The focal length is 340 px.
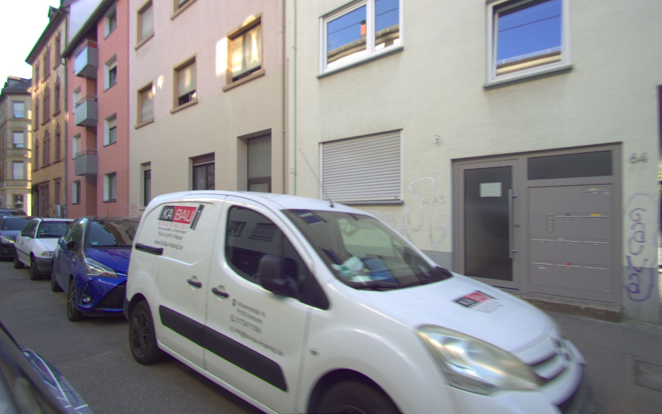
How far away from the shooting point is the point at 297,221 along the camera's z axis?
7.86ft

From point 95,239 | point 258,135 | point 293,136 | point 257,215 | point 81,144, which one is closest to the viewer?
point 257,215

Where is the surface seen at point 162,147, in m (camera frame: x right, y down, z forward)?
(-6.12, -2.12, 12.90)

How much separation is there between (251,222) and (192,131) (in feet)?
30.7

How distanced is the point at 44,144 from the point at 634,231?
34.9 metres

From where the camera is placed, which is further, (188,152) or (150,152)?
(150,152)

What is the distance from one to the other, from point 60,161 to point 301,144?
76.5 ft

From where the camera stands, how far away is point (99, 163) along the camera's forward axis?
1770 cm

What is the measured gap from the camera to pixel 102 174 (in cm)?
1734

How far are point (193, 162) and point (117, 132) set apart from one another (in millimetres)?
9773

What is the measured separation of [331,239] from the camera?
12.7 feet

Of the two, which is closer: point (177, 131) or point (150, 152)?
point (177, 131)

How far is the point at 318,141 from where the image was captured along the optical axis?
759 cm

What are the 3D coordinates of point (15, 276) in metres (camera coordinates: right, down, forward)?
(-7.58, 1.67, 8.40)

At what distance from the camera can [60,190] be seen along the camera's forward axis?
2348 centimetres

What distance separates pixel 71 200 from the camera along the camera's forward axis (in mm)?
21525

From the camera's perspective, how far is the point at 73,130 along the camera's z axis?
21357 mm

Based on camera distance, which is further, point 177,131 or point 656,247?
point 177,131

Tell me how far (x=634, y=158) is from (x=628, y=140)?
9.4 inches

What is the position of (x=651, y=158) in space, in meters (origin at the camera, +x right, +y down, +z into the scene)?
(3.87, -0.55, 4.09)

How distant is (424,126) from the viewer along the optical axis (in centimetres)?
598

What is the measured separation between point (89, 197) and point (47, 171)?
10179mm

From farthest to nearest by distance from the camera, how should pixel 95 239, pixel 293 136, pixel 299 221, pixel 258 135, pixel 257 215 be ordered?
pixel 258 135
pixel 293 136
pixel 95 239
pixel 257 215
pixel 299 221
